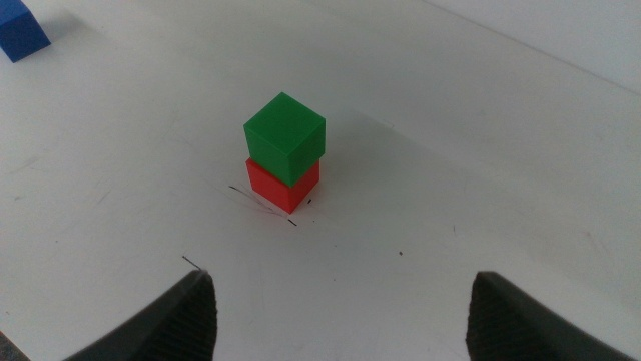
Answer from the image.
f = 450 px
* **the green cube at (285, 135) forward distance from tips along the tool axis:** 10.2 in
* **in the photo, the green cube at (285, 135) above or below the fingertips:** above
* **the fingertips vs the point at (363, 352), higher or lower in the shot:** higher
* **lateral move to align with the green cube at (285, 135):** 1.4 in to the left
